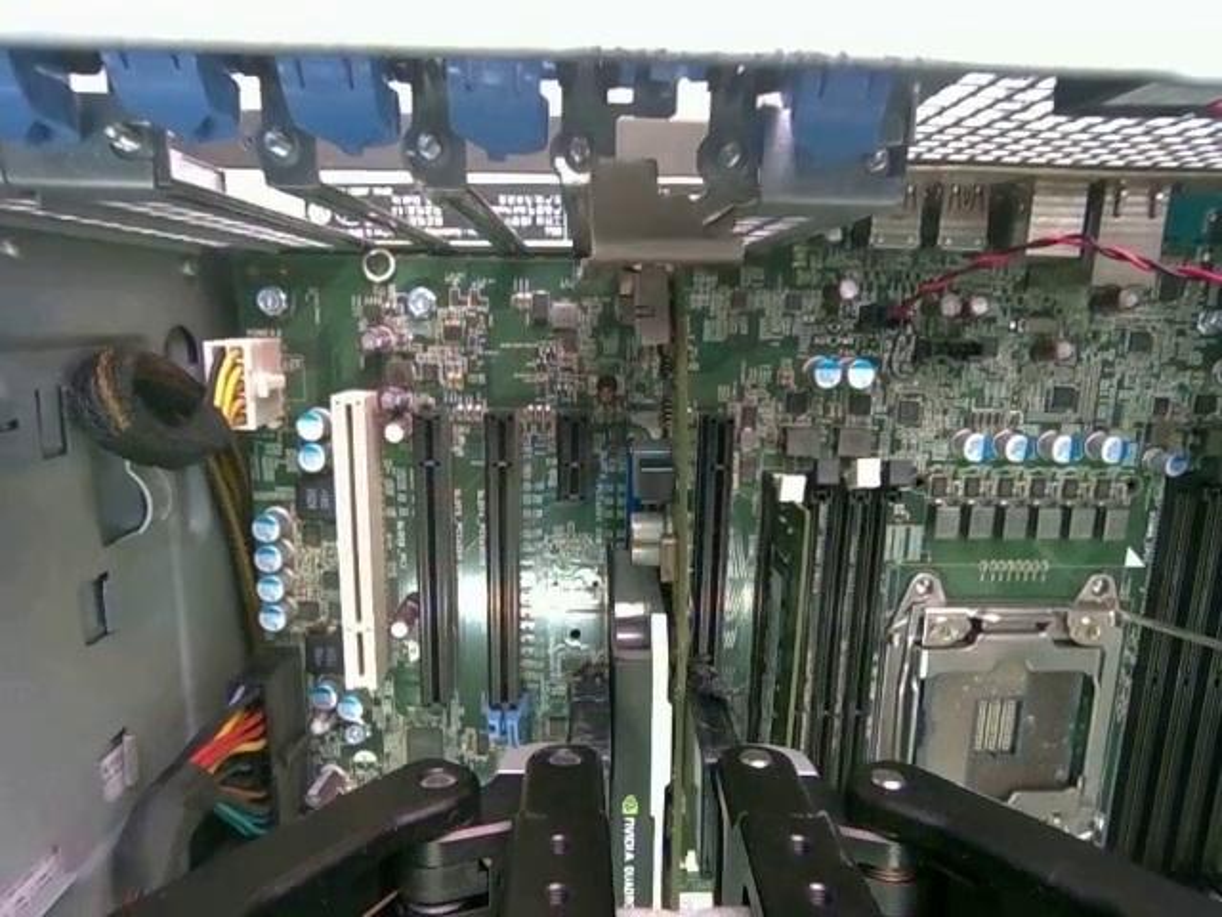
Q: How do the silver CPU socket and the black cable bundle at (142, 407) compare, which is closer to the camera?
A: The black cable bundle.
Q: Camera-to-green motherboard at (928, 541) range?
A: 22.8 centimetres.
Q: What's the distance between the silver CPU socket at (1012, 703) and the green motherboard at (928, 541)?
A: 6.3 centimetres.
